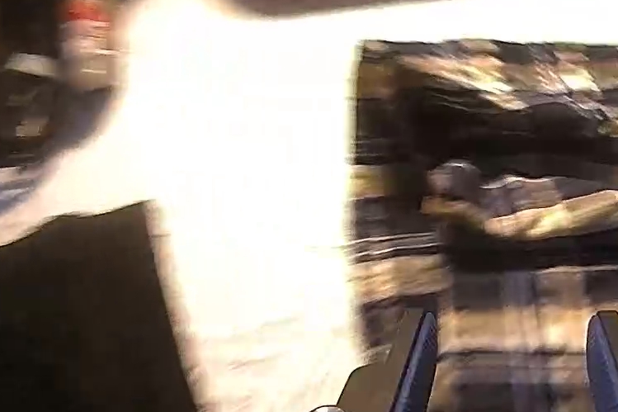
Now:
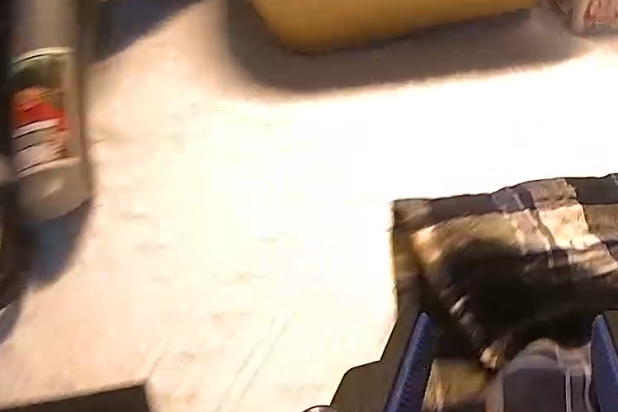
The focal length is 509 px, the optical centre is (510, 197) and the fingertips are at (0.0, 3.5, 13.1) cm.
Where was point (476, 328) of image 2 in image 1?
[414, 138]
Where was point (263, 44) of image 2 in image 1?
out of view
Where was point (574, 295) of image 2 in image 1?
[488, 122]
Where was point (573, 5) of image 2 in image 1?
out of view
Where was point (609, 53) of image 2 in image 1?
out of view
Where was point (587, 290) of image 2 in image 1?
[499, 120]
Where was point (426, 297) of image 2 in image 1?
[376, 111]
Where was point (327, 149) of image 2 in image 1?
[304, 51]
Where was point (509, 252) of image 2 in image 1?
[432, 88]
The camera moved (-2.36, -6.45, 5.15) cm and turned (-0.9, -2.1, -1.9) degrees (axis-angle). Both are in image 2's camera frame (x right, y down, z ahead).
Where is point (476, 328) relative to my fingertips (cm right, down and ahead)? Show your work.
In image 1: (414, 138)
Lens distortion: small
With the camera's turn undone = (414, 138) rotated by (0.9, 2.1, 1.9) degrees = (435, 127)
Shift in y = 127 - 328 = -201 px
Pixels from centre = 127 - 197 = -70 px
Depth = (focal length * move down - pixels from centre * move ahead) / shift = (509 * (-6.45) - (-70) * 5.15) / (-201) = (-3283.05 - (-360.5)) / (-201) = -2922.55 / (-201) = 14.5 cm
Right of the camera = (x - centre x) * depth / focal length = (476 - 510) * 14.5 / 509 = -1.0 cm
Down from the camera = (y - centre y) * depth / focal length = (328 - 197) * 14.5 / 509 = 3.7 cm
Offset = (right, down, depth) - fingertips = (-1.0, 3.7, 14.5) - (0.0, 3.5, 13.1) = (-1.0, 0.2, 1.4) cm
Between the fingers? maybe
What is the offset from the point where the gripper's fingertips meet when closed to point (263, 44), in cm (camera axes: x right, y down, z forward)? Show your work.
In image 1: out of view, so can't triangulate
Depth by eye: about 21.9 cm
Right of the camera: about -12.0 cm
Down from the camera: about -7.4 cm
Offset = (right, down, depth) - fingertips = (-12.0, -7.4, 21.9) - (0.0, 3.5, 13.1) = (-12.0, -10.9, 8.8) cm
Between the fingers? no
